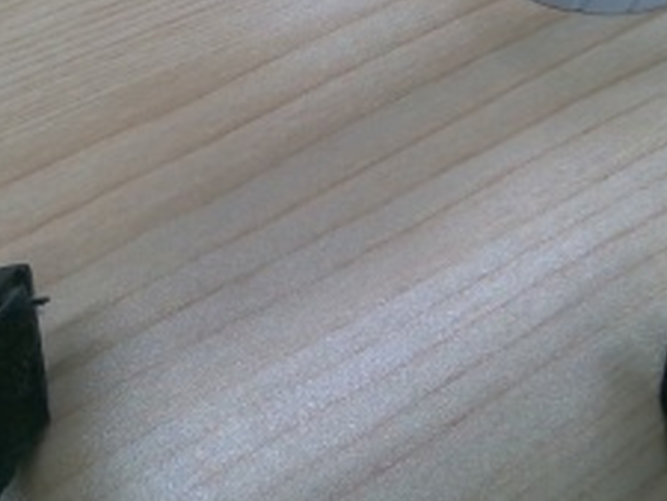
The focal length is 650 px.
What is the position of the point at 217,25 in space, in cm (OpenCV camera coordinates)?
(-2.4, -4.5, 12.8)

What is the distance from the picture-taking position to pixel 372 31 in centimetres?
13.0

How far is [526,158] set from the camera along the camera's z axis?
117 mm

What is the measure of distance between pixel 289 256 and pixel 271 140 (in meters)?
0.02

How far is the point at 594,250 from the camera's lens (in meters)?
0.11

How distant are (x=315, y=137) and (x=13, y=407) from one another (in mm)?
68

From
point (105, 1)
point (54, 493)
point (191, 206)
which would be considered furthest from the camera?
point (105, 1)

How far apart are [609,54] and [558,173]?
0.03 m

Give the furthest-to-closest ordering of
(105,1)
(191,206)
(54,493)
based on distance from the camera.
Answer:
1. (105,1)
2. (191,206)
3. (54,493)

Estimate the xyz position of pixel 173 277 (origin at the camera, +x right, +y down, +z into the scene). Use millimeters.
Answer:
(-26, 4, 103)

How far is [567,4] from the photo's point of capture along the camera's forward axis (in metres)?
0.13

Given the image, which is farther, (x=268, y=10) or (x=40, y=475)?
(x=268, y=10)

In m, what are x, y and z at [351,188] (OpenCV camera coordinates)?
(0.003, -0.011, 0.113)

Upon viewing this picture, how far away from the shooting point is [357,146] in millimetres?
117

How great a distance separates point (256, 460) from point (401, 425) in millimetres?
22

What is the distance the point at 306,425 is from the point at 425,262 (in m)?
0.03

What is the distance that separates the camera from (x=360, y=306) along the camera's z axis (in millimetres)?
103

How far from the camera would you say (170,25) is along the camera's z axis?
0.420ft

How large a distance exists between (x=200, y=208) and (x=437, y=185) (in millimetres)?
41

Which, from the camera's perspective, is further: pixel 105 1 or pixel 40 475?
pixel 105 1

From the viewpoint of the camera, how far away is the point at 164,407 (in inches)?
3.69

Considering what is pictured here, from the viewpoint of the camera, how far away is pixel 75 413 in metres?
0.09
